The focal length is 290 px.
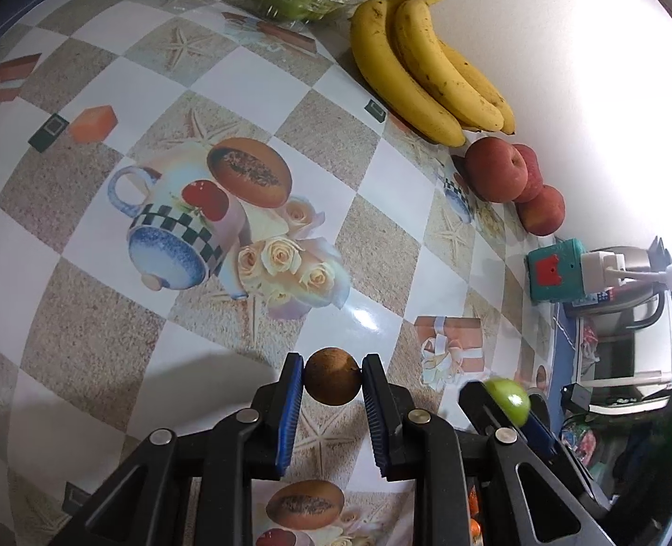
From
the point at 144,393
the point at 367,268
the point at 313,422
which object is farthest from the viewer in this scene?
the point at 367,268

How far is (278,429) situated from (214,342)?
7.1 cm

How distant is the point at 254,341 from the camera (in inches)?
5.43

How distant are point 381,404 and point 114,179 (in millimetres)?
158

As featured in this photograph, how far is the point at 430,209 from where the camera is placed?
8.98 inches

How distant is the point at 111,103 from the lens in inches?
4.29

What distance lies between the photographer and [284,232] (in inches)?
6.19

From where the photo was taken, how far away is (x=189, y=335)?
121 millimetres

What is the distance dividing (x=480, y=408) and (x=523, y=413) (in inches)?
1.85

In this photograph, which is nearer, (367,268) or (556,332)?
(367,268)

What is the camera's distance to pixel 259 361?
0.137 meters

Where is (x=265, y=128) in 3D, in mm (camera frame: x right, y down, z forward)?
(-43, -90, 161)

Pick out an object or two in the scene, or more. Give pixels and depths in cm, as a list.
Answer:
- small round brown fruit (332,376): 11.0 cm

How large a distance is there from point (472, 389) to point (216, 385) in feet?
0.455

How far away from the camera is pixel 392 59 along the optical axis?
0.199m

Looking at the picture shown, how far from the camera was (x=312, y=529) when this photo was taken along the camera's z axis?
128mm

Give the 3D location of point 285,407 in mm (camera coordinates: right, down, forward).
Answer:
(-15, 41, 81)

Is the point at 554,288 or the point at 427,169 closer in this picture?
the point at 427,169
